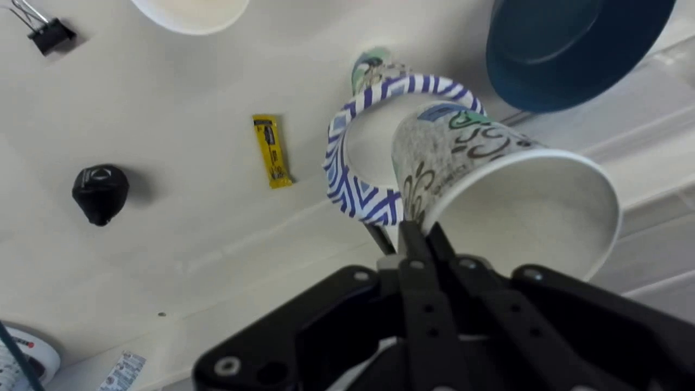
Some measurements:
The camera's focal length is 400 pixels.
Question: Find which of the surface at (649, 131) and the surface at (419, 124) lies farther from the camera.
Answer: When the surface at (649, 131) and the surface at (419, 124) are compared by camera distance, the farther is the surface at (649, 131).

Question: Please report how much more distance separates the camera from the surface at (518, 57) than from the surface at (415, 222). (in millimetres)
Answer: How much farther the surface at (518, 57) is than the surface at (415, 222) from the camera: 282 mm.

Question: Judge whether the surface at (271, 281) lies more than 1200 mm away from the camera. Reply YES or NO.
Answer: NO

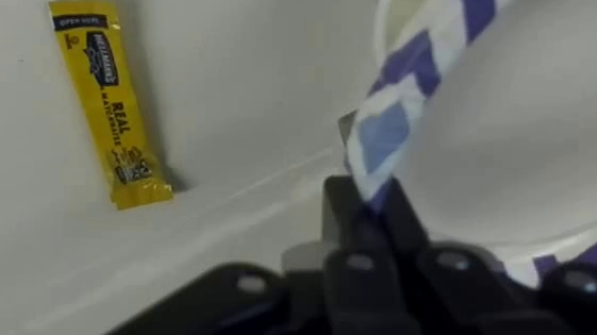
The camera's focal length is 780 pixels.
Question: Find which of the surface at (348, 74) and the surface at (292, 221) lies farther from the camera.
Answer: When the surface at (348, 74) and the surface at (292, 221) are compared by camera distance, the farther is the surface at (292, 221).

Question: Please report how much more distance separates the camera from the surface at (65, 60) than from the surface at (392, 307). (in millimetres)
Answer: How much farther the surface at (65, 60) is than the surface at (392, 307) from the camera: 195 mm.

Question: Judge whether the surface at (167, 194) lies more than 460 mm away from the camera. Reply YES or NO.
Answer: NO

